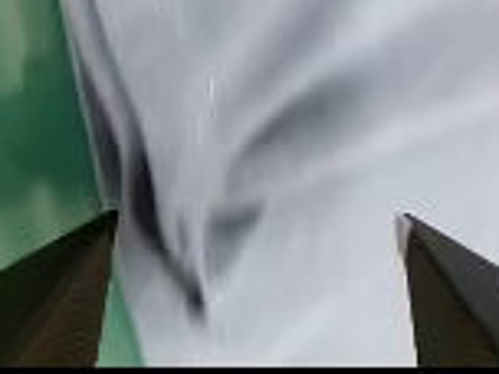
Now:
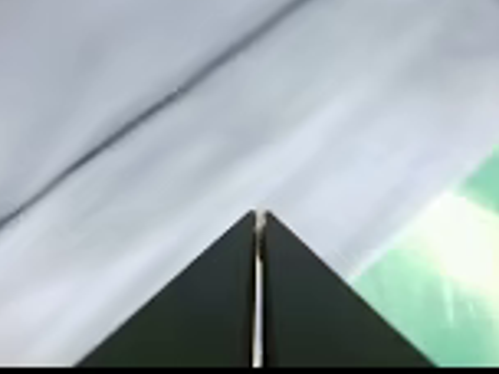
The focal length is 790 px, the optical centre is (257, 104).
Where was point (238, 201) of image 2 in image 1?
out of view
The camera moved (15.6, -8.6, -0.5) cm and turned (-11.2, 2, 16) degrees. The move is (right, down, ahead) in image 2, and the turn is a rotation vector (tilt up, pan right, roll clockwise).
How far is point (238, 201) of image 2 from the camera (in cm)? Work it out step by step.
Same point in image 1: out of view, so can't triangulate
Depth by eye ≈ 33.8 cm
